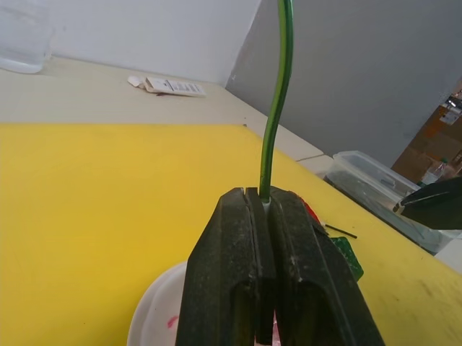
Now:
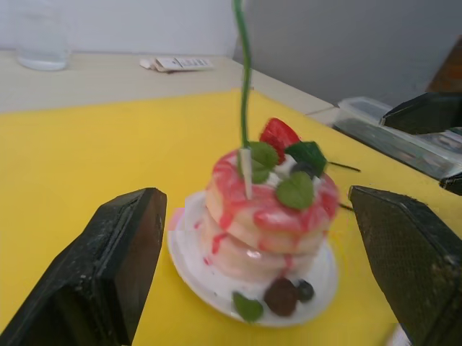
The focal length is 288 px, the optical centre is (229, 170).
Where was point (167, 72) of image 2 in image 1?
[157, 94]
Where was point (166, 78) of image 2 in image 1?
[154, 101]
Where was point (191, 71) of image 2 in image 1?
[182, 96]
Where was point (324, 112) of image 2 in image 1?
[313, 159]
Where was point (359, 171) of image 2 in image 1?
[355, 238]
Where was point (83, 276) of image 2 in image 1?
on the gripper
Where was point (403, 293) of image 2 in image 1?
on the gripper
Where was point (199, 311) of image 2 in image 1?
out of view
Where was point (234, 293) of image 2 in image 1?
out of view
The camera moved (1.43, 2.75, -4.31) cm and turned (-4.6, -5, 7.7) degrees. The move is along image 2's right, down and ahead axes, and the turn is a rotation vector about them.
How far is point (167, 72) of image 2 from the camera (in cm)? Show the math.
Match in image 1: (157, 94)
Lens distortion: small
With the camera's turn undone = (157, 94) rotated by (4.6, 5, -7.7) degrees = (171, 79)
Shift in y = 79 − 72 = 7 px, too small to triangulate
Estimated depth ≈ 58.5 cm
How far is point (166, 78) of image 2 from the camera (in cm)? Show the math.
Match in image 1: (154, 101)
Lens distortion: small
With the camera's turn undone = (154, 101) rotated by (4.6, 5, -7.7) degrees = (169, 87)
Shift in y = 87 − 78 = 9 px, too small to triangulate
Estimated depth ≈ 55.0 cm
